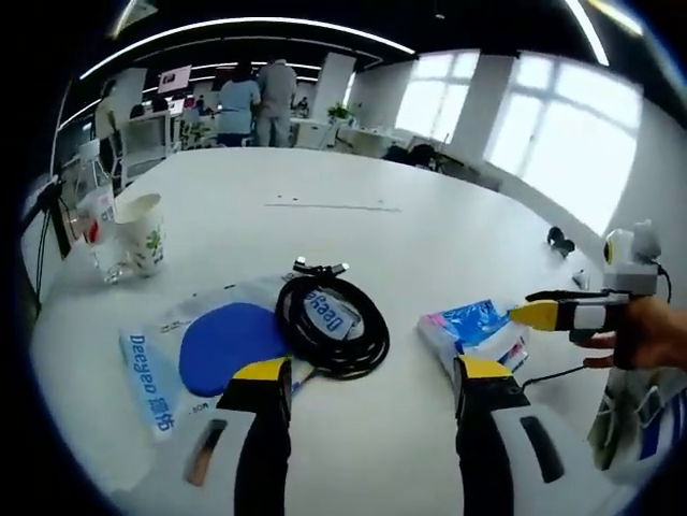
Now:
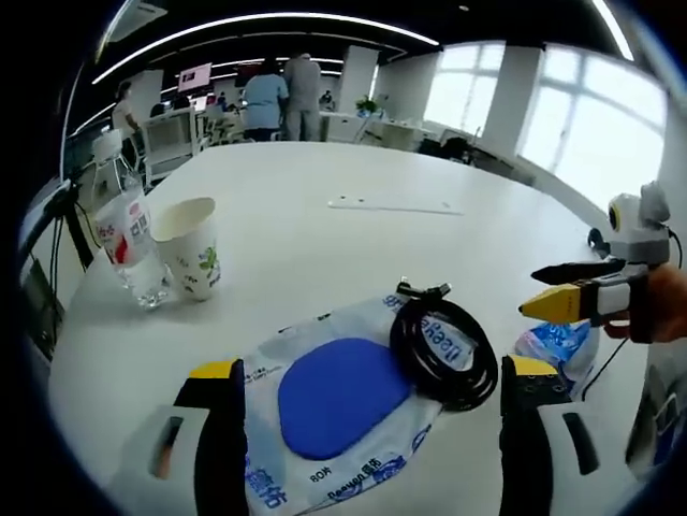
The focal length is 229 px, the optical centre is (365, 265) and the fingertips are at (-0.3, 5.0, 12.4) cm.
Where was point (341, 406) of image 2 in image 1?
[225, 354]
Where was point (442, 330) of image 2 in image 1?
[327, 303]
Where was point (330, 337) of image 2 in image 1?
[229, 301]
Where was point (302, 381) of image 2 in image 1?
[201, 333]
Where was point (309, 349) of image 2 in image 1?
[211, 309]
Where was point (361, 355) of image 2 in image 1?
[249, 316]
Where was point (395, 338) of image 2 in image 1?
[279, 305]
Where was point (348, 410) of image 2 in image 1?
[229, 357]
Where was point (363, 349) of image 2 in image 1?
[252, 312]
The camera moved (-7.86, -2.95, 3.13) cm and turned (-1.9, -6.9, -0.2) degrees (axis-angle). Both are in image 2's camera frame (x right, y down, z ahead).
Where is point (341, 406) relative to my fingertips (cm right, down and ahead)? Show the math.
Same point in image 1: (225, 354)
Lens distortion: too large to triangulate
Estimated depth: about 13.3 cm
Right of the camera: about -1.6 cm
Down from the camera: about 9.5 cm
From the fingertips = (right, down, depth) - fingertips = (-1.6, 9.5, 13.3) - (-0.3, 5.0, 12.4) = (-1.3, 4.5, 0.9) cm
Would the fingertips close on that exact spot? no
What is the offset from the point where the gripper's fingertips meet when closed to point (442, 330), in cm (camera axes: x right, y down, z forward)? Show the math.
Same point in image 1: (327, 303)
Lens distortion: too large to triangulate
Estimated depth: about 19.0 cm
Right of the camera: about 6.9 cm
Down from the camera: about 5.8 cm
From the fingertips = (right, down, depth) - fingertips = (6.9, 5.8, 19.0) - (-0.3, 5.0, 12.4) = (7.2, 0.8, 6.6) cm
Would the fingertips close on that exact spot? no
